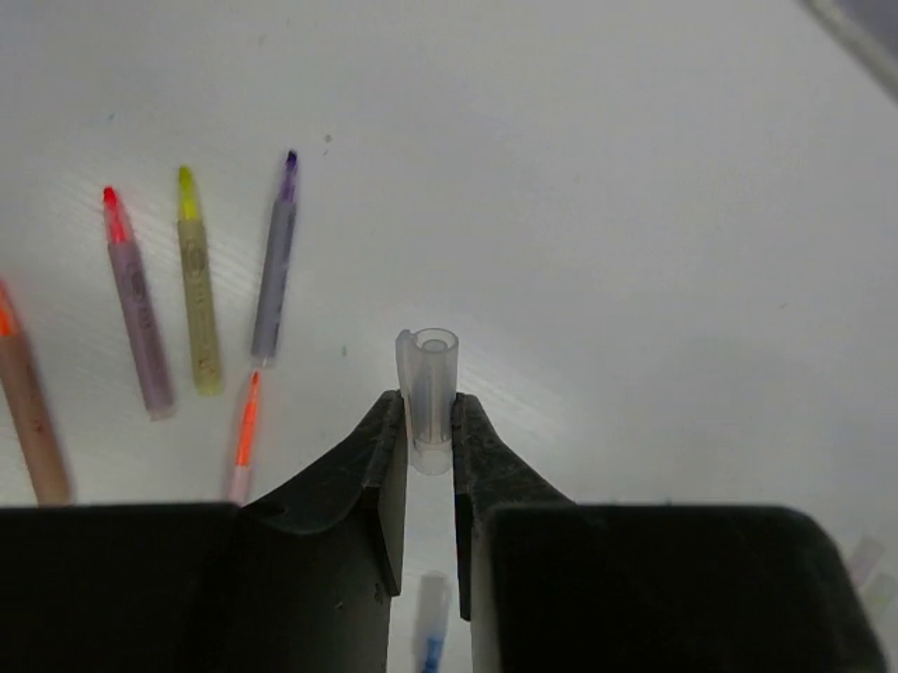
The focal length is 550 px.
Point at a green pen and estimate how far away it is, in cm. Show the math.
Location: (191, 230)
Opposite edges: (184, 165), (209, 394)
Size in the image = sqrt((209 - 184)^2 + (394 - 165)^2) = 230 px
Real size: about 10.5 cm
Depth = focal length * real size / size in the image = 550 * 10.5 / 230 = 25.1 cm
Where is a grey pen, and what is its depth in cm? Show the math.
Location: (272, 290)
Opposite edges: (261, 363), (293, 151)
Size in the image = sqrt((293 - 261)^2 + (363 - 151)^2) = 214 px
Real size: about 10.4 cm
Depth = focal length * real size / size in the image = 550 * 10.4 / 214 = 26.7 cm
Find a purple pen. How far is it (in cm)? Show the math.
Location: (142, 325)
Opposite edges: (108, 186), (163, 417)
Size in the image = sqrt((163 - 108)^2 + (417 - 186)^2) = 237 px
Real size: about 10.5 cm
Depth = focal length * real size / size in the image = 550 * 10.5 / 237 = 24.4 cm
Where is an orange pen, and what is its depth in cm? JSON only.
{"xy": [25, 403], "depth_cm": 22.7}
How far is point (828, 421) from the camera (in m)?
0.40
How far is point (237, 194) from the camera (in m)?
0.26
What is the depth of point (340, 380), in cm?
28.0
